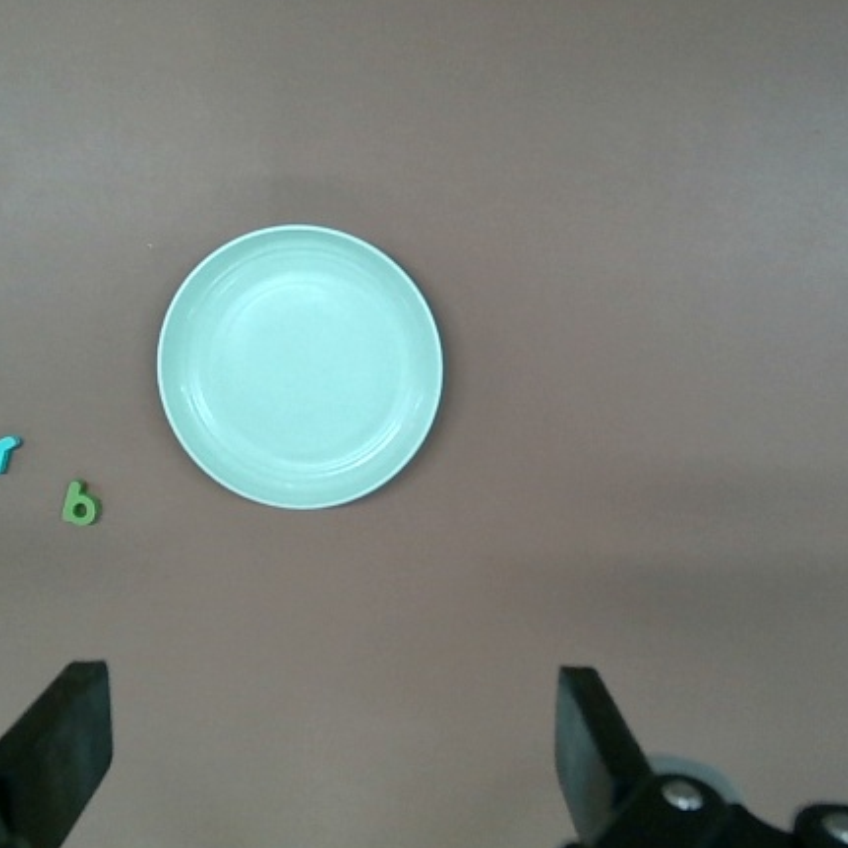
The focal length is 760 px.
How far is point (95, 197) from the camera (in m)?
0.541
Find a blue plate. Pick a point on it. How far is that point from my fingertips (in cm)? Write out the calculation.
Where the fingertips would meet: at (340, 683), depth ≈ 16.4 cm
Blue plate: at (300, 349), depth ≈ 54.6 cm
Ahead = object depth - fingertip depth = 54.6 - 16.4 = 38.2 cm
Right of the fingertips ≈ -5.4 cm
Down from the fingertips ≈ -10.1 cm
Straight-line distance = √(ahead² + right² + down²) = √(38.2² + (-5.4)² + (-10.1)²) = 39.9 cm
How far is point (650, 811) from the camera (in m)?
0.101
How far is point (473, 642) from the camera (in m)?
0.582
